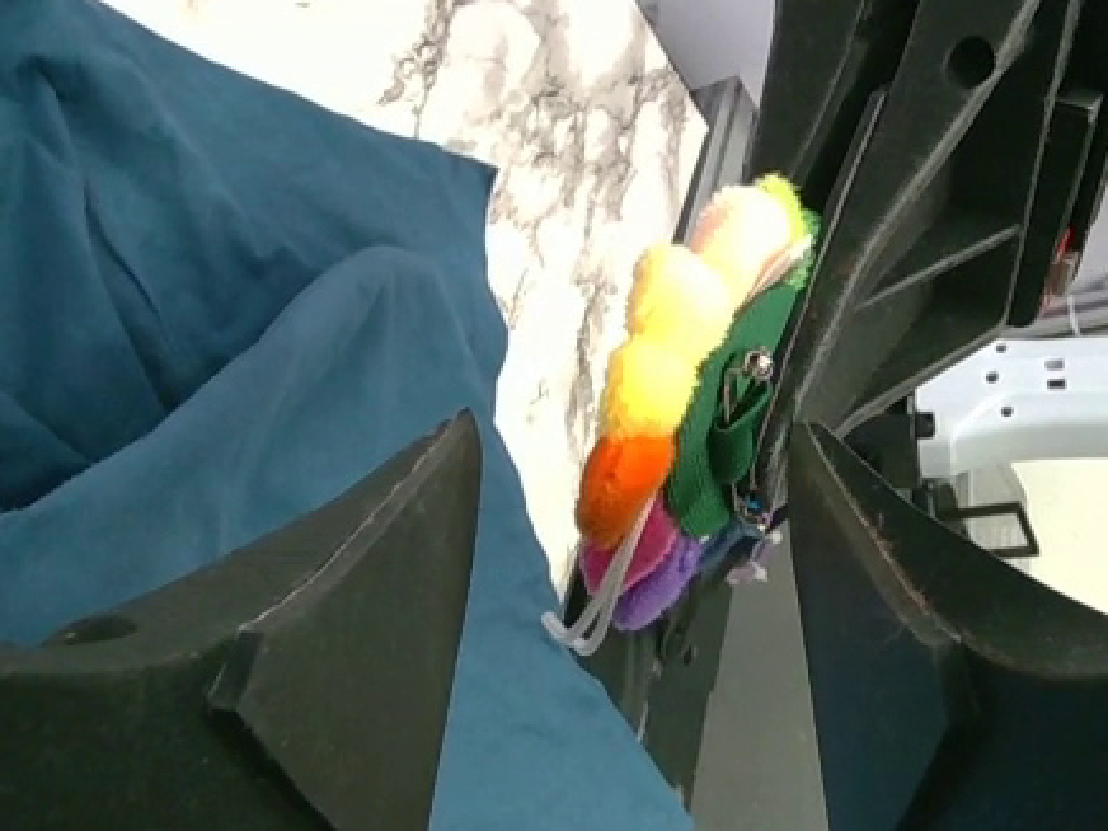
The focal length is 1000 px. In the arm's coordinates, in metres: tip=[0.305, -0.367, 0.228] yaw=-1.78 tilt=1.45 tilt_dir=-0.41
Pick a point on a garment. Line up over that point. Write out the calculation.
Garment: at (168, 298)
Going straight down, the gripper lands at: (631, 443)
Offset right in the image ≈ 0.032 m (measured in the arm's xy plane; from this camera angle, the point appears left of the landing spot)
Offset up in the image ≈ 0.094 m
Image right, in the arm's axes = (cos(yaw), sin(yaw)) = (cos(-1.78), sin(-1.78)) = (-0.208, -0.978)
Image up, in the arm's axes = (-sin(yaw), cos(yaw)) = (0.978, -0.208)
Move = offset right · image right + offset up · image up = 0.032 · (-0.208, -0.978) + 0.094 · (0.978, -0.208) = (0.085, -0.051) m
Goal = tip + move = (0.305, -0.367) + (0.085, -0.051) = (0.390, -0.418) m
Distance to move = √(0.085² + (-0.051)²) = 0.099 m
Lined up to begin with (within 0.02 m)? 0.099 ≥ 0.02, so no
